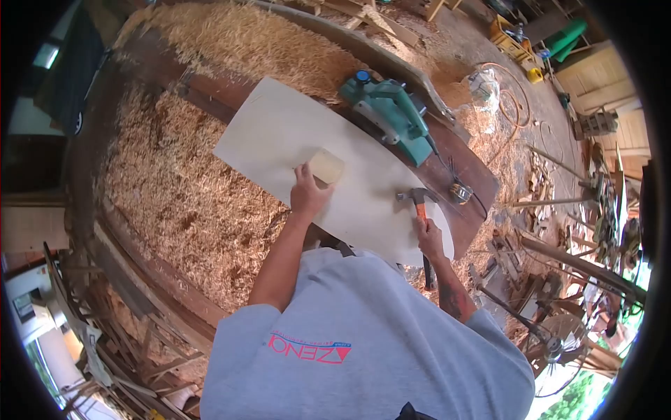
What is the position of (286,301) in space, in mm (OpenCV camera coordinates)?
(-78, 164, 378)

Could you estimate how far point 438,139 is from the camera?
0.618m

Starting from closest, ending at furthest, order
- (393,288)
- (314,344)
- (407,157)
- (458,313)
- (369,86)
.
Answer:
(314,344)
(393,288)
(458,313)
(369,86)
(407,157)

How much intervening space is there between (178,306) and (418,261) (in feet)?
5.709

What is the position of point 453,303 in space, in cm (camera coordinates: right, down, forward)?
(30.0, 21.1, 41.5)

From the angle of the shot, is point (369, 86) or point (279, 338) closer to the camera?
point (279, 338)

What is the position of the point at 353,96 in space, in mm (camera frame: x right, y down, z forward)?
(75, -337, 549)

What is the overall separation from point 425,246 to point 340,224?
0.822ft

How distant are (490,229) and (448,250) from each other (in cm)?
111.7

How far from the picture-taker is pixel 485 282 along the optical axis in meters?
1.354

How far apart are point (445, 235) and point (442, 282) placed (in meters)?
0.208

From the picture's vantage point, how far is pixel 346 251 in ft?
1.752

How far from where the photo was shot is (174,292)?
1293 millimetres

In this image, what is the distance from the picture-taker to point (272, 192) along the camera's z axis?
0.620 meters

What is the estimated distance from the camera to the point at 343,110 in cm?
59.0

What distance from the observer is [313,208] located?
20.81 inches

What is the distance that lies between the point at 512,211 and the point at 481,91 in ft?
3.221

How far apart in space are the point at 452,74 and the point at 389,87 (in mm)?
1352

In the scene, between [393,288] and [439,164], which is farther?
[439,164]

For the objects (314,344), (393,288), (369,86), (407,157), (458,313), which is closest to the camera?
(314,344)

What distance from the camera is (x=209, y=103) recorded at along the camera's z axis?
0.583 m

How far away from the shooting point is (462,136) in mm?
600

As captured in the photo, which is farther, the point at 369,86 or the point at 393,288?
the point at 369,86
